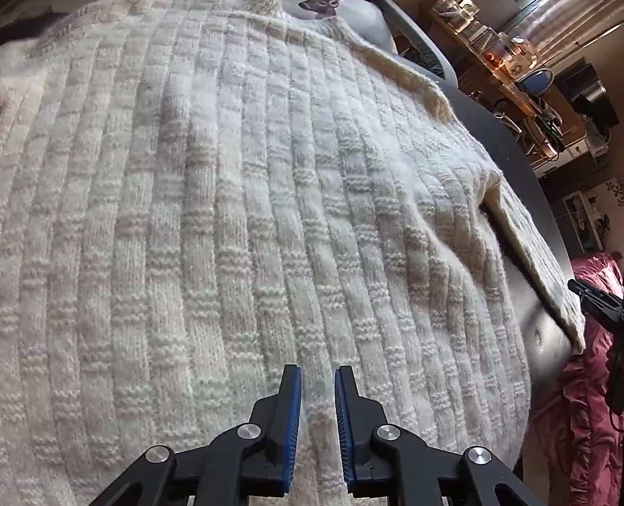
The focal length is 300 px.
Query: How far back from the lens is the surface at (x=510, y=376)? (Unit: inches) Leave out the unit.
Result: 8.1
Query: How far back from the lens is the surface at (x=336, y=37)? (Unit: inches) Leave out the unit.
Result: 11.6
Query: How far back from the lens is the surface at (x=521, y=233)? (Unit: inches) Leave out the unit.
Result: 12.7
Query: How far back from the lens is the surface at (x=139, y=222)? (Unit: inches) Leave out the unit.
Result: 4.8
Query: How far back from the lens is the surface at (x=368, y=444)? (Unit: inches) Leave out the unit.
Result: 2.7
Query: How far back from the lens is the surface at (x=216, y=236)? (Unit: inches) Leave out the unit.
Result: 5.5
